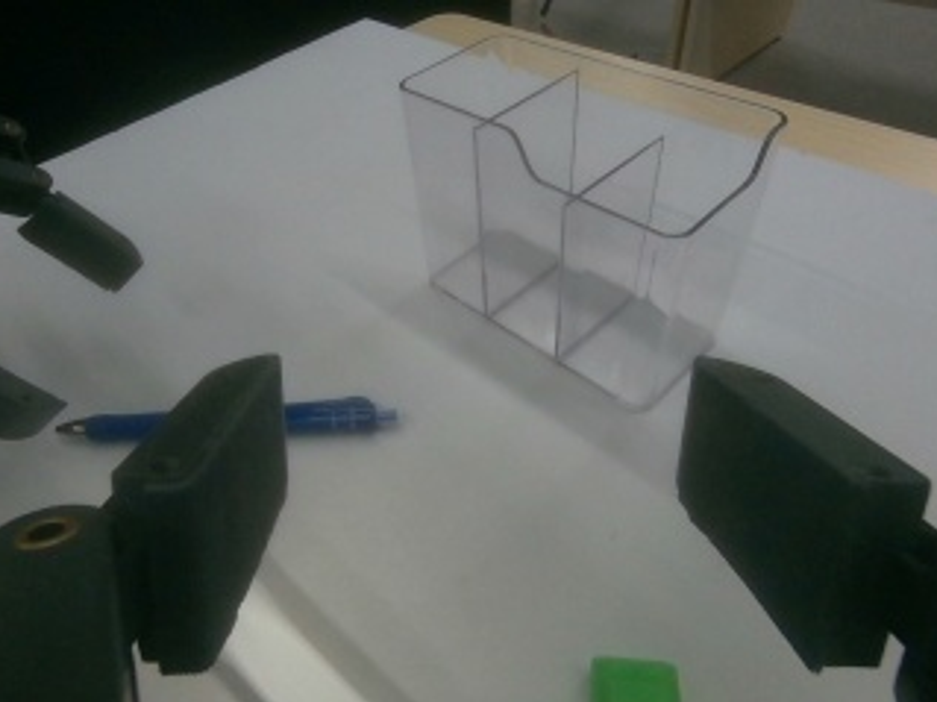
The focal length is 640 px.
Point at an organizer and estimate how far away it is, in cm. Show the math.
Location: (638, 192)
Endpoints: (520, 335), (606, 63)
Apparent span = √((606 − 520)² + (335 − 63)²) = 285 px
True span ≈ 11.3 cm
Distance from the camera = focal length × true span ÷ apparent span = 640 × 11.3 ÷ 285 = 25.4 cm
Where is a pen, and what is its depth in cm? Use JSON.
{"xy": [333, 418], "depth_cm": 25.6}
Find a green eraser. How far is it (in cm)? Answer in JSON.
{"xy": [618, 671], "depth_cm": 17.8}
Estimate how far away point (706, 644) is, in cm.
19.3
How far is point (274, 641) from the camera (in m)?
0.185
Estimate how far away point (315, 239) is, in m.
0.354
